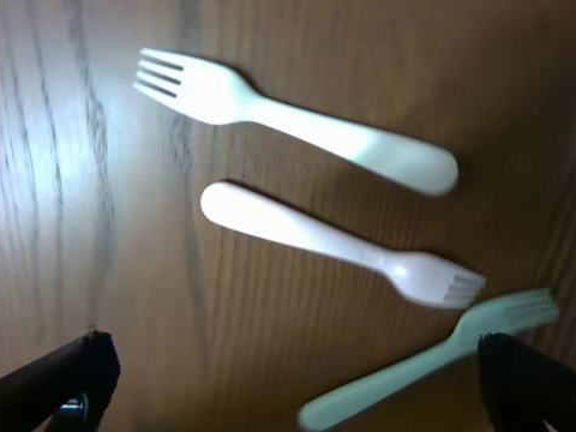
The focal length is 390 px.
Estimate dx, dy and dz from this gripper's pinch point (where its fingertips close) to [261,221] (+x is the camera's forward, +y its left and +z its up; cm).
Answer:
(10.8, 1.4, 3.1)

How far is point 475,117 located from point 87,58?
18.6 cm

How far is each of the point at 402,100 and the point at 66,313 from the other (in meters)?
0.217

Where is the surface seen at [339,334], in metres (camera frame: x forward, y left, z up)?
(0.228, -0.030, -0.069)

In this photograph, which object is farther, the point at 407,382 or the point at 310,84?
the point at 407,382

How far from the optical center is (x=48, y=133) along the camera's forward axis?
0.191m

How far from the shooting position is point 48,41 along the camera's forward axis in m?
0.178

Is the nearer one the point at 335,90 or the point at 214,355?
the point at 335,90

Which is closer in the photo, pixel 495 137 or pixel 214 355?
pixel 495 137

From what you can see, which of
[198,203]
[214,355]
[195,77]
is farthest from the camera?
[214,355]

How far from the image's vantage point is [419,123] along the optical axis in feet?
0.620

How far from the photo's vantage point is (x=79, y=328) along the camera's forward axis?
0.227 meters

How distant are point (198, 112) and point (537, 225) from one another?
185mm

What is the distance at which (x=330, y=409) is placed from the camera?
242mm

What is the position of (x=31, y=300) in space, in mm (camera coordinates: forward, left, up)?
(221, 145, -48)

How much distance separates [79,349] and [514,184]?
0.668ft

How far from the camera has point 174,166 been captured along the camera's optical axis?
0.196 metres

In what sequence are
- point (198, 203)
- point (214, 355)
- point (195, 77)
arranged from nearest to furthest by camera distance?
point (195, 77) → point (198, 203) → point (214, 355)

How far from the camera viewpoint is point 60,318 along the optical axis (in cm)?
22.5

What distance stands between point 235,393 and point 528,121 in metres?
0.224

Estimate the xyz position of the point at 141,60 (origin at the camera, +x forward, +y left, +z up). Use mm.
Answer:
(180, 68, 72)

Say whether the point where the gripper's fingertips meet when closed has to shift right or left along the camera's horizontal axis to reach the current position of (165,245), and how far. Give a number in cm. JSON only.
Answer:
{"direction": "left", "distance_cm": 6.6}

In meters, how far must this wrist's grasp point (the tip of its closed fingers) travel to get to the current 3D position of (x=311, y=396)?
0.167

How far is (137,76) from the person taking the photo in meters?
0.182

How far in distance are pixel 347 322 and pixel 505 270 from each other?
0.306 feet

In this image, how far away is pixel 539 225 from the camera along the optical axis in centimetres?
20.6

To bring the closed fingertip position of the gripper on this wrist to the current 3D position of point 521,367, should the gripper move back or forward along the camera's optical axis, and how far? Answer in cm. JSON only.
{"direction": "back", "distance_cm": 1.8}
